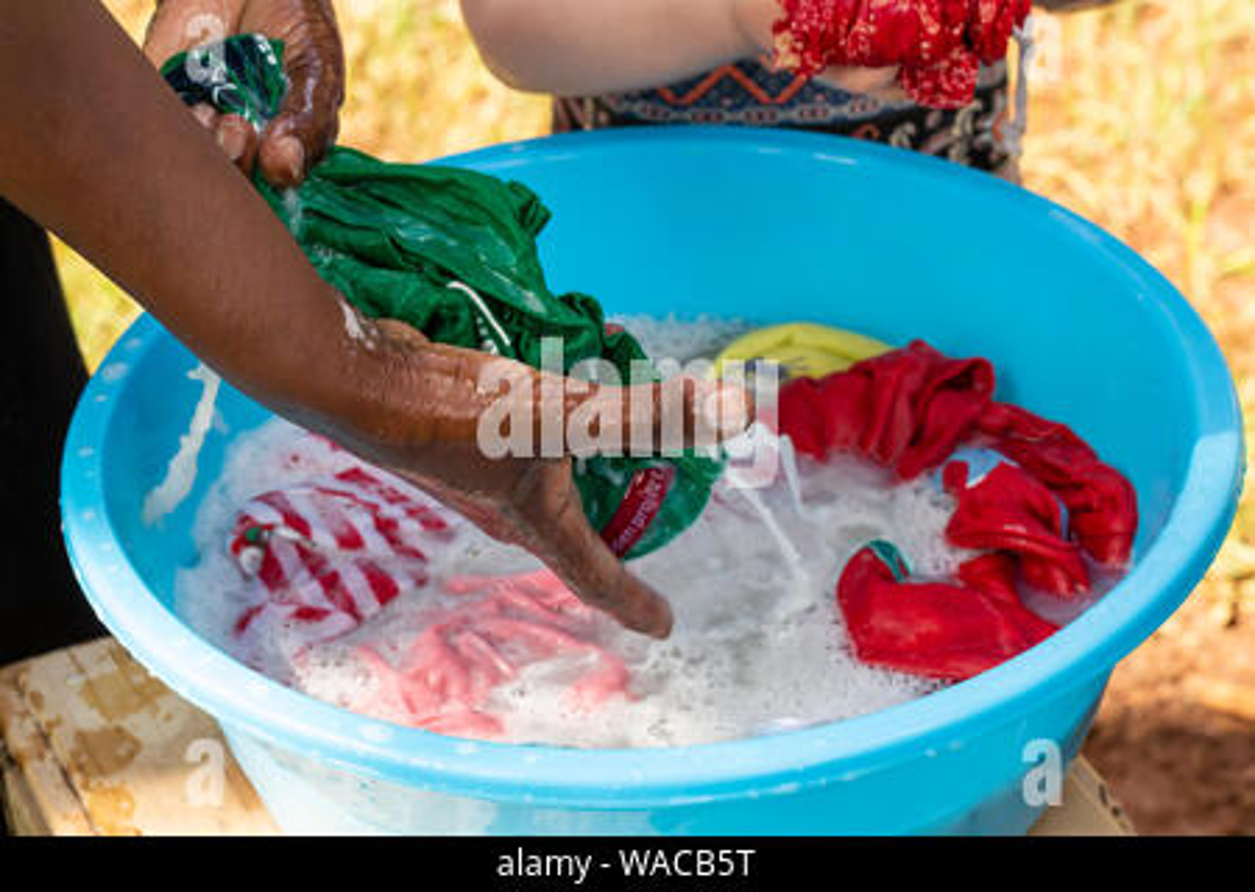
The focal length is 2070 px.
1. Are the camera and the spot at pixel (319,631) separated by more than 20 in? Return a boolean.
True
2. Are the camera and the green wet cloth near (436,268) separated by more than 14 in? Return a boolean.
True
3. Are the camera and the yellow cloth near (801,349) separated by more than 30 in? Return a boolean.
True
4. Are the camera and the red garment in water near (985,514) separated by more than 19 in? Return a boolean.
True
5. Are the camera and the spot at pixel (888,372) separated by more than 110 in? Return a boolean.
False
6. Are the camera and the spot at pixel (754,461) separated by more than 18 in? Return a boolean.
True
